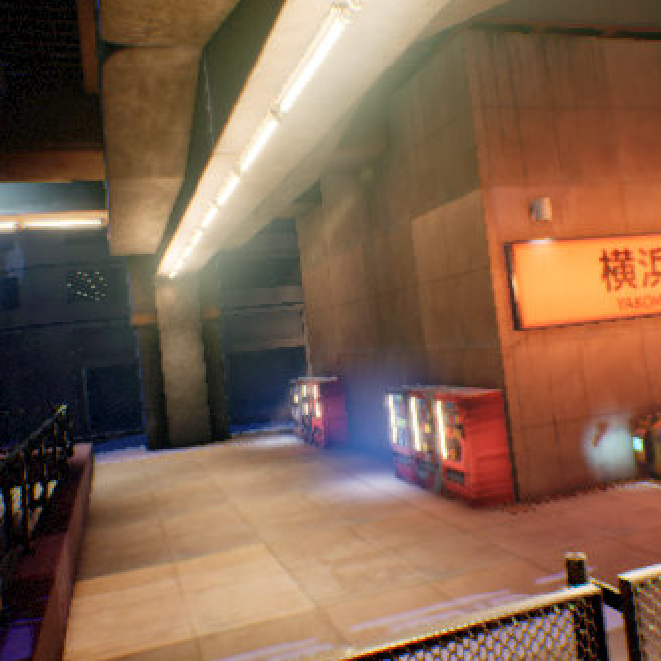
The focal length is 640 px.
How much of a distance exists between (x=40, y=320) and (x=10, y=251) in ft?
13.7

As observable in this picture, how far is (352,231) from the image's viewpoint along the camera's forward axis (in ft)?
59.2

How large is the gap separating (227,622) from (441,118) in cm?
997

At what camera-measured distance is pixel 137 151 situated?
11.4 m

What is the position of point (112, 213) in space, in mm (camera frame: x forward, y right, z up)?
(14846, -5204, 2804)

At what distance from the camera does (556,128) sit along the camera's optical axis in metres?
12.4

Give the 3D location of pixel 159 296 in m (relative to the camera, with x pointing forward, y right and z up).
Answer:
(22.77, -6.20, 1.26)

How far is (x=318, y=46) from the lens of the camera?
6.15 metres

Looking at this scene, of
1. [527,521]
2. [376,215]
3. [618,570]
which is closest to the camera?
[618,570]

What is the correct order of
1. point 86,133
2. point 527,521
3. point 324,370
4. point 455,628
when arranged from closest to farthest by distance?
1. point 455,628
2. point 527,521
3. point 86,133
4. point 324,370

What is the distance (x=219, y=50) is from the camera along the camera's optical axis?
810 cm

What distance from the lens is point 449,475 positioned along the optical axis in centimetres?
1241

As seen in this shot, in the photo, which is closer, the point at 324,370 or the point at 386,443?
the point at 386,443

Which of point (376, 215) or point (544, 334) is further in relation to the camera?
point (376, 215)

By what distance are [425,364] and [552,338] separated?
3.27 metres

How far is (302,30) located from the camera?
5.83 meters

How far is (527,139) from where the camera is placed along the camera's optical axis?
12.2 m

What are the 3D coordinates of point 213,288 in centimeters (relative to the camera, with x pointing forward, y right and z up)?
(2376, -444, 161)

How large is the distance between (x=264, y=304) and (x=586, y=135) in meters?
24.7

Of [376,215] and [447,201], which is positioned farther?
[376,215]

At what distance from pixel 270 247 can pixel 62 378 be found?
13.0 m

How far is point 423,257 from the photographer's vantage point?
14191mm

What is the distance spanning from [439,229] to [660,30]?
6.46 m
